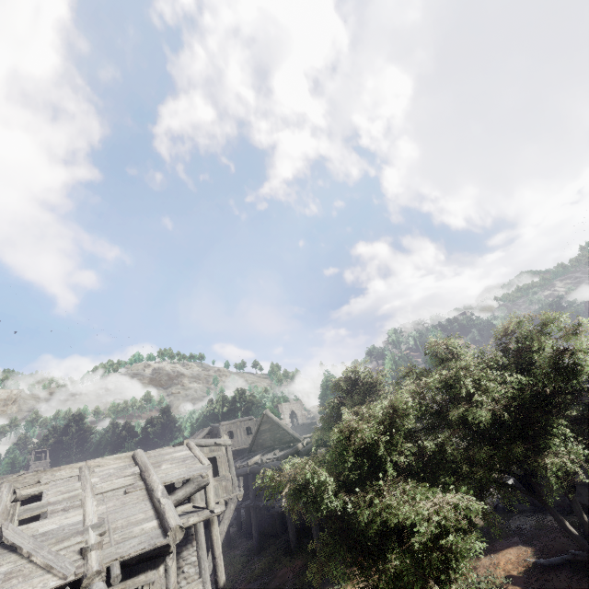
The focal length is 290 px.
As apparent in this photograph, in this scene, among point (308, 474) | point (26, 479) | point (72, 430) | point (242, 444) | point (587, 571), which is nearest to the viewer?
point (308, 474)

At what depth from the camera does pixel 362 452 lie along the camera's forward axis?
915 cm

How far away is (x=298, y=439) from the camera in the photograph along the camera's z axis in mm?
22734

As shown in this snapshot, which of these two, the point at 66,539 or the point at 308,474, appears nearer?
the point at 308,474

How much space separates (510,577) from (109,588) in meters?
13.5

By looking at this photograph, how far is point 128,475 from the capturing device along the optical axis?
12359 millimetres

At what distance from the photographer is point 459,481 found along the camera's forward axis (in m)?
8.16

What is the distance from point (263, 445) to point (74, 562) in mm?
19375

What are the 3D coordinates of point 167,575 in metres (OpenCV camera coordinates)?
(-4.01, 8.85, 9.27)

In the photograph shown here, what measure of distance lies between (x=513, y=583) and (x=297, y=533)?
14322 millimetres

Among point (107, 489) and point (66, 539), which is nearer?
point (66, 539)

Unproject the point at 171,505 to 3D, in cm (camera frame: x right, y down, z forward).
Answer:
(-434, 747, 1041)

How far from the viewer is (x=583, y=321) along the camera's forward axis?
7750 mm

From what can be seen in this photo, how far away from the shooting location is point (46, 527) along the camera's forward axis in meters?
9.46

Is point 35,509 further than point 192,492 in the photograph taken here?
No

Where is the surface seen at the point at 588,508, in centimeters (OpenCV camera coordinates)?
(1278, 930, 1280)

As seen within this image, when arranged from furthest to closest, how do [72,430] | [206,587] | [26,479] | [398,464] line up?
[72,430]
[206,587]
[26,479]
[398,464]

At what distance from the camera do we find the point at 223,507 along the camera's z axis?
41.5 ft

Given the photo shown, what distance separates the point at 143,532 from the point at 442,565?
8.85 metres

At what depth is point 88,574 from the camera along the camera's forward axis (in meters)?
7.77

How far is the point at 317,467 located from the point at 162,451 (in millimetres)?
10388

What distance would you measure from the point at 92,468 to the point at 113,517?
12.3ft

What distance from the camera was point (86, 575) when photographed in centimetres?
777
